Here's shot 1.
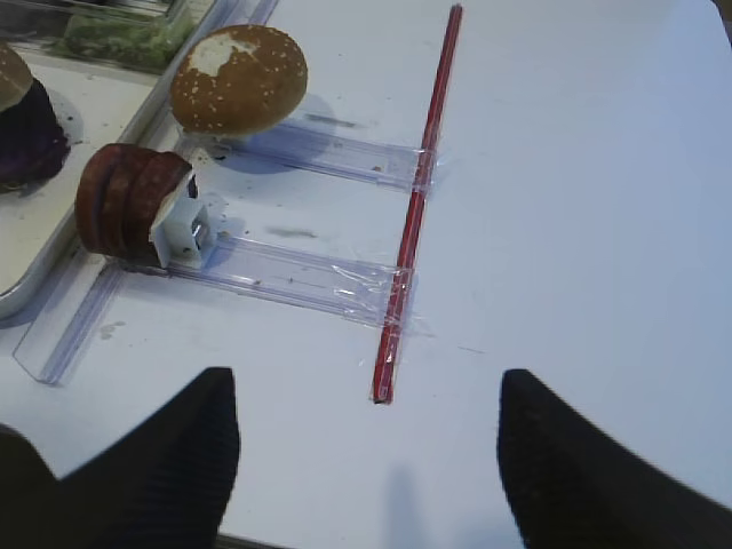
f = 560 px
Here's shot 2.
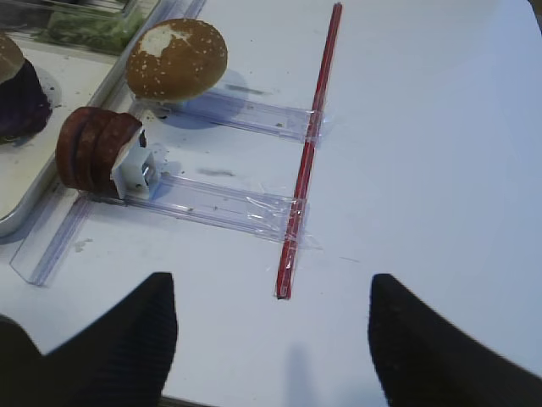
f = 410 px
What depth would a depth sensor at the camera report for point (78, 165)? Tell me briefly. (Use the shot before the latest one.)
Maybe 36.9 cm.
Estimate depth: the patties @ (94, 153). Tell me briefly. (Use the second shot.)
Maybe 29.1 cm.
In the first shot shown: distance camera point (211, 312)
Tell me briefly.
It's roughly 31.8 cm from the lens.
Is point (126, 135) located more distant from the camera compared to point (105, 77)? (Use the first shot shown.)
no
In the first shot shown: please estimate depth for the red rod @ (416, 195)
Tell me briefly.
The depth is 38.5 cm.
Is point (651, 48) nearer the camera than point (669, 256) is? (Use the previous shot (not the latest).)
no
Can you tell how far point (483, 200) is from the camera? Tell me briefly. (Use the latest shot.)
It's roughly 36.4 cm from the lens.
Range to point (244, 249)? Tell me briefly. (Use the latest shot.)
Around 31.6 cm.
